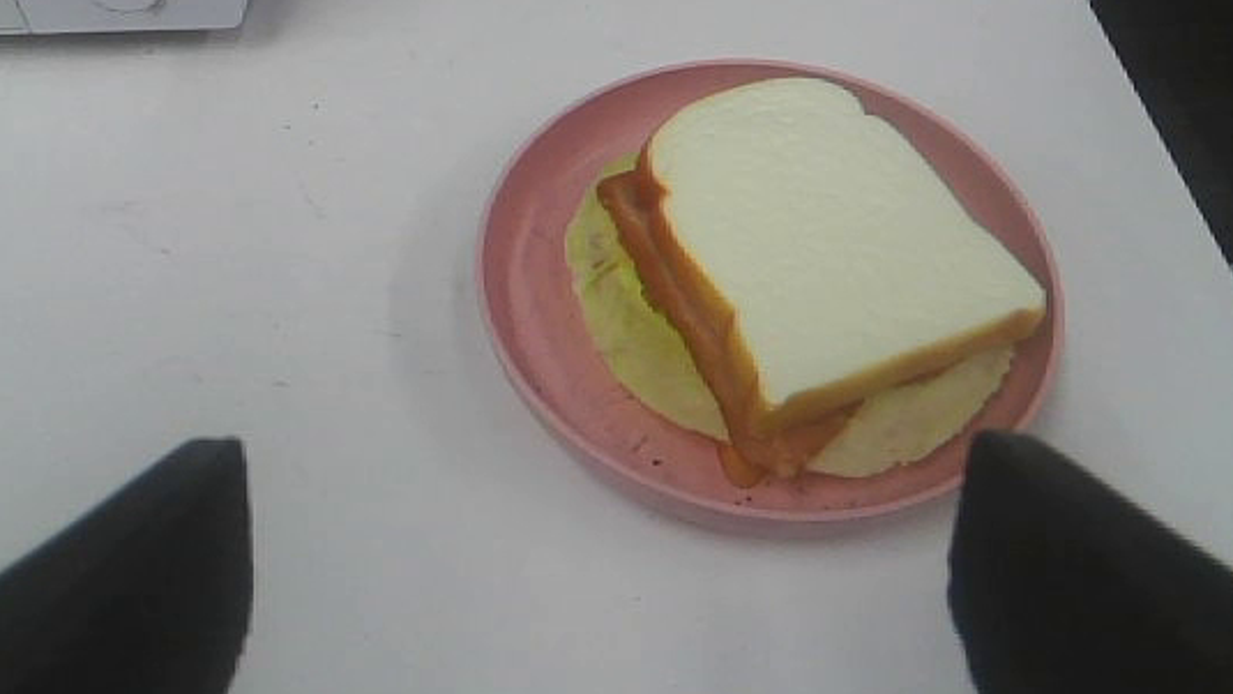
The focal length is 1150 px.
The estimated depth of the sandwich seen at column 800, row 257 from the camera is 389 mm.
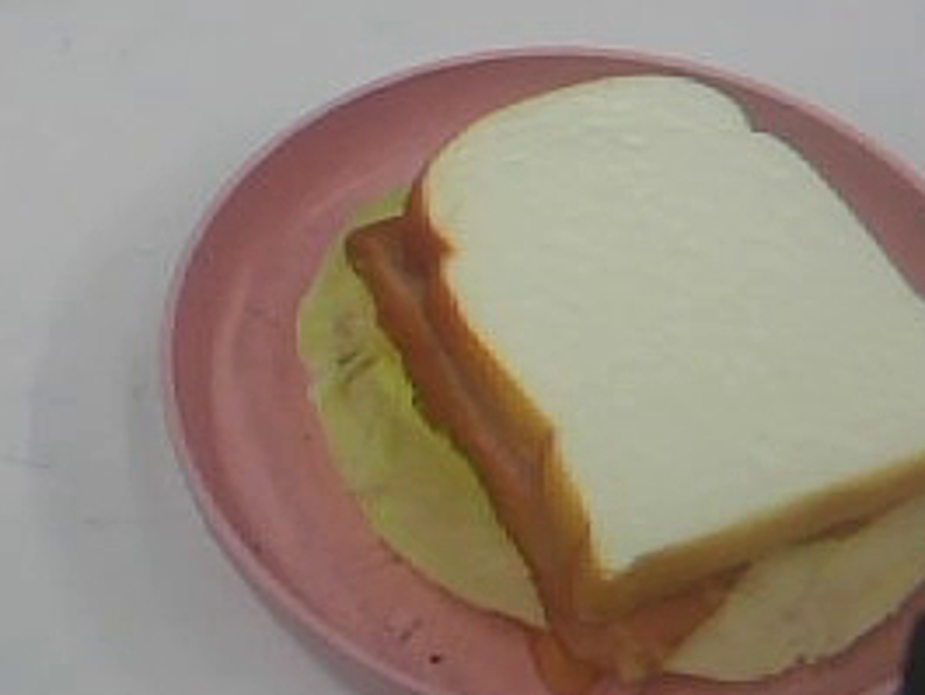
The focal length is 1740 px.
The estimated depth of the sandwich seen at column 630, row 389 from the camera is 381 mm.
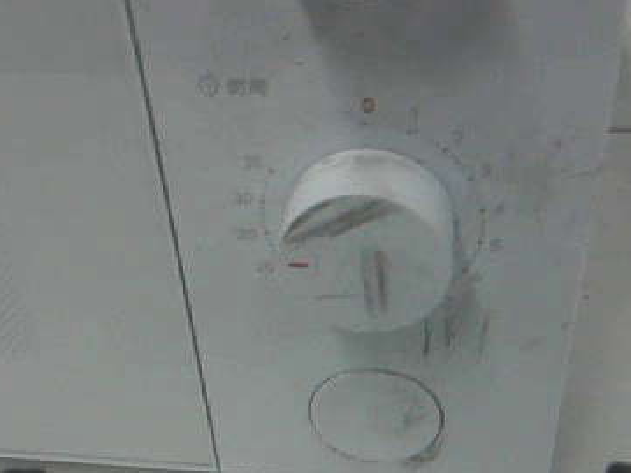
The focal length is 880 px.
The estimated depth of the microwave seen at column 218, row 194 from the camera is 195 mm.
